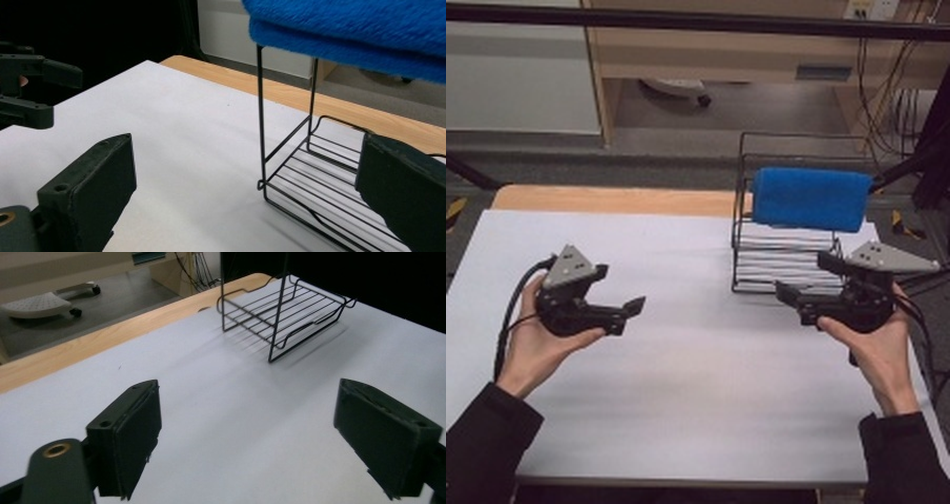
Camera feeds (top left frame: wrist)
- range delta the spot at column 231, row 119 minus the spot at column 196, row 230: 156 millimeters
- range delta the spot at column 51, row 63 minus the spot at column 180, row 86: -279 millimeters
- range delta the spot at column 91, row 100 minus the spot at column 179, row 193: 228 millimeters
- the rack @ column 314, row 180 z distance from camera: 324 millimeters
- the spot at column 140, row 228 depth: 300 millimeters
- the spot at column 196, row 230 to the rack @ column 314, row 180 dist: 158 millimeters
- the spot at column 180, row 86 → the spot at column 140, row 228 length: 335 millimeters
